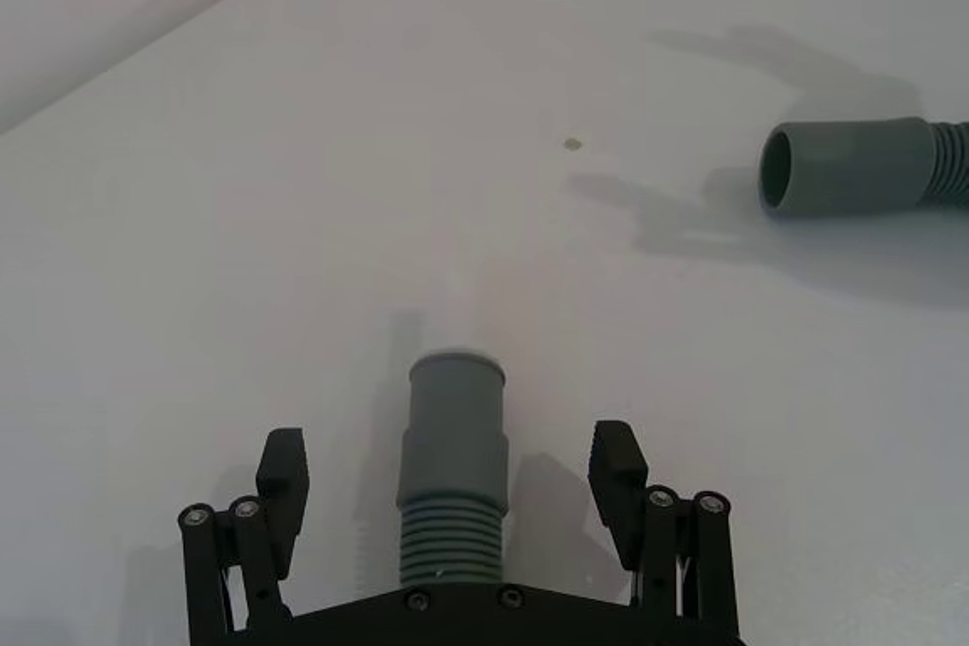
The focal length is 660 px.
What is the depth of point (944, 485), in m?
0.170
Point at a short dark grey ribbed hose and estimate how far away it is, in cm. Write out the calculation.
Pixel: (892, 165)
Endpoints: (862, 121), (866, 212)
Span in the image = √((866 - 862)² + (212 - 121)²) = 91 px
True span ≈ 2.8 cm
Depth = focal length · true span / span in the image = 660 · 2.8 / 91 = 20.3 cm
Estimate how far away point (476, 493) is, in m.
0.148
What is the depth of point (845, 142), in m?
0.200
